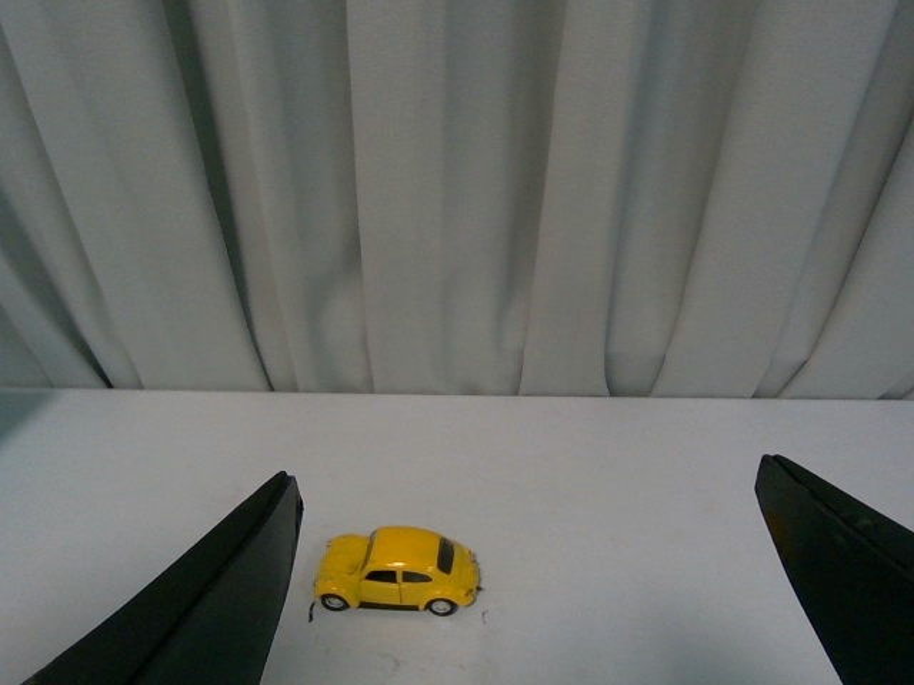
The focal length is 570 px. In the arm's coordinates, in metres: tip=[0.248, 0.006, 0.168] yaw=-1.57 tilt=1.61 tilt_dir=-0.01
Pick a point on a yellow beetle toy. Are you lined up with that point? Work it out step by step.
Yellow beetle toy: at (394, 571)
Spot straight below the gripper: below the picture
Offset right in the picture ~ -0.051 m
Offset up in the picture ~ 0.169 m
Picture right, in the arm's axes = (cos(yaw), sin(yaw)) = (cos(-1.57), sin(-1.57)) = (0.001, -1.000)
Picture up, in the arm's axes = (-sin(yaw), cos(yaw)) = (1.000, 0.001)
Move = offset right * picture right + offset up * picture up = -0.051 * (0.001, -1.000) + 0.169 * (1.000, 0.001) = (0.169, 0.051) m
Target = tip + move = (0.248, 0.006) + (0.169, 0.051) = (0.417, 0.057) m
Length of the move = sqrt(0.169**2 + 0.051**2) = 0.177 m
Lined up (within 0.02 m)? 0.177 >= 0.02, so no
